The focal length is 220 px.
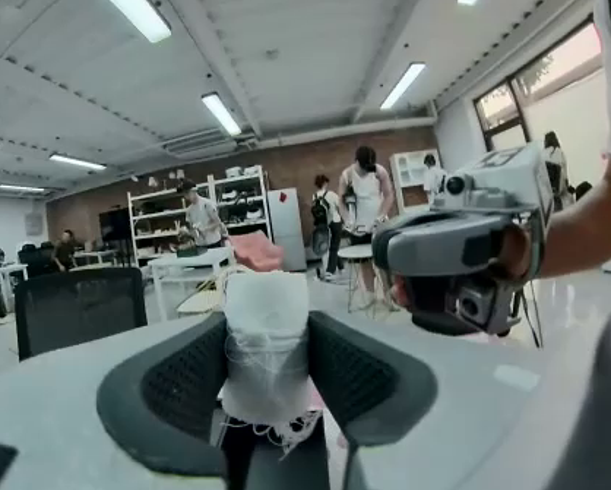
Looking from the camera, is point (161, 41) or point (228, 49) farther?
point (228, 49)

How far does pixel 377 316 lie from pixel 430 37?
3.363 metres

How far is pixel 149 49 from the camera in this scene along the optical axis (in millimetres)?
1288

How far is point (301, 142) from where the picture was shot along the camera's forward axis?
422.1 centimetres

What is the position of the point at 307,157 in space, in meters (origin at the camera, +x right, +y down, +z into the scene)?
(0.080, -1.798, 4.320)

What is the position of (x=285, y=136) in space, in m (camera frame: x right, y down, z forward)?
(-0.350, -2.158, 4.050)

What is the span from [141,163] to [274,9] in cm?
423.6

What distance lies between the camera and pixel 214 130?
348.1 cm

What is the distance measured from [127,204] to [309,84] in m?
4.544

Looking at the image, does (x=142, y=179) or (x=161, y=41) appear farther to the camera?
(x=142, y=179)

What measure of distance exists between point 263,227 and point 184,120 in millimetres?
2431

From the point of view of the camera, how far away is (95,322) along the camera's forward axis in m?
0.542

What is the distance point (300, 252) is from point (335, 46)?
10.888ft

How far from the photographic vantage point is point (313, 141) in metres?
4.263

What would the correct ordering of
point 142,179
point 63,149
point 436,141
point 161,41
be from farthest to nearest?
point 436,141 > point 142,179 > point 63,149 > point 161,41

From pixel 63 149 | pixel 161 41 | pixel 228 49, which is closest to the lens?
pixel 161 41

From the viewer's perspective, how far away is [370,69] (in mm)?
2565

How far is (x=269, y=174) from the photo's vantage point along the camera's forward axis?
432.2 centimetres

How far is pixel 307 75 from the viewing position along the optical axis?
2.512 metres

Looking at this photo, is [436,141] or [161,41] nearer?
[161,41]

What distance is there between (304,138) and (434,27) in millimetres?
2928

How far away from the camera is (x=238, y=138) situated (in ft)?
12.441

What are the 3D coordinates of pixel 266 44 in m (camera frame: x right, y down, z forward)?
(-0.340, -2.146, 1.758)
